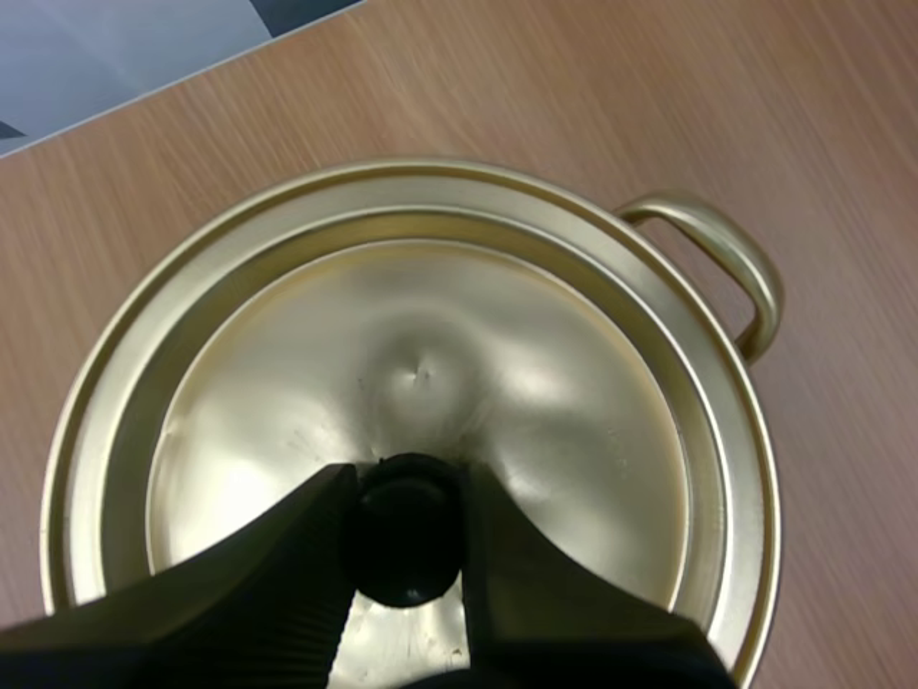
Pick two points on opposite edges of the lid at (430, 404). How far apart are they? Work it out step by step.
Real span ≈ 15.9 cm
Endpoints: (84, 368), (766, 440)
Span in the image = √((766 - 84)² + (440 - 368)²) = 686 px
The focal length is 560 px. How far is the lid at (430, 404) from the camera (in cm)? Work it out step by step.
Distance from the camera = focal length · real span / span in the image = 560 · 15.9 / 686 = 13.0 cm
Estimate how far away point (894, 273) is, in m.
0.23
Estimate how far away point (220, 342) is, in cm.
14.0
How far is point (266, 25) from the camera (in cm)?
24.4
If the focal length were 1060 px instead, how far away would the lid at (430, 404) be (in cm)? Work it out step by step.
Distance from the camera = focal length · real span / span in the image = 1060 · 15.9 / 686 = 24.6 cm
